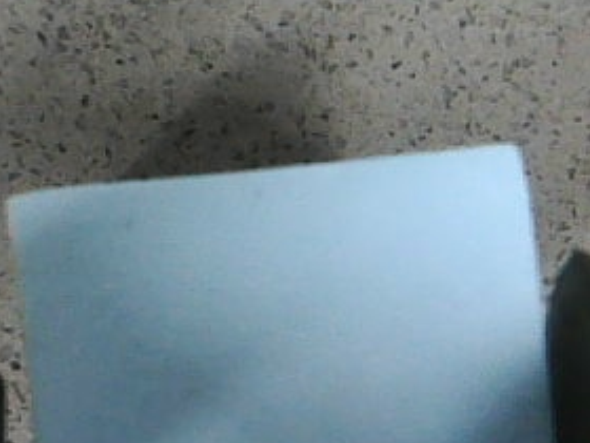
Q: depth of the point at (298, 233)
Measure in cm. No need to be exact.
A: About 11cm
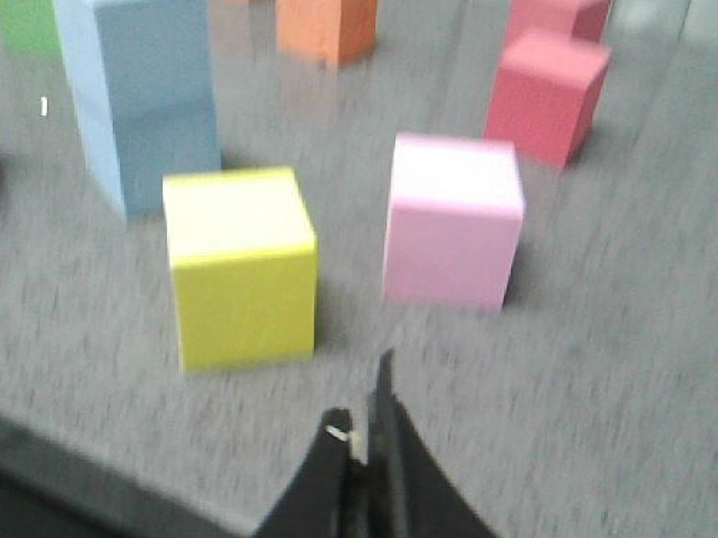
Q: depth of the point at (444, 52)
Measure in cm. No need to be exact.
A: About 64cm
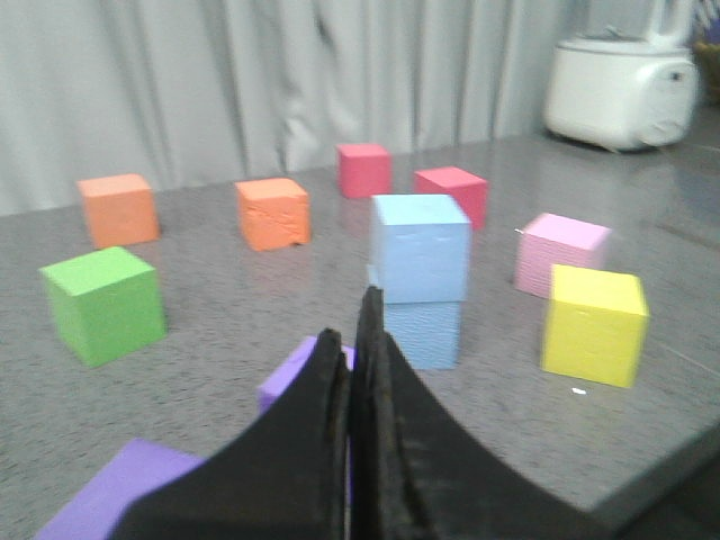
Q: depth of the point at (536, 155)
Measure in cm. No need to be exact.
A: About 97cm
